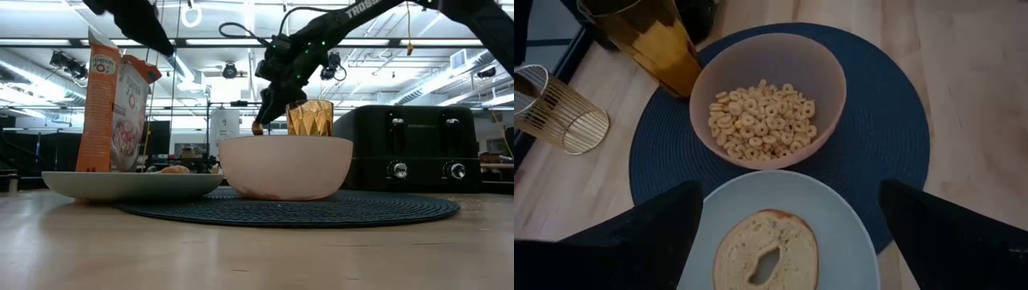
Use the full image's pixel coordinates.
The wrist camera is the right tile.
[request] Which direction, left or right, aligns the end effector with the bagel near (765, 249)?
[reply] I'm going with left.
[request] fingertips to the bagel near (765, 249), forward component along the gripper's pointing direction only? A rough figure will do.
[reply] Approximately 0.10 metres.
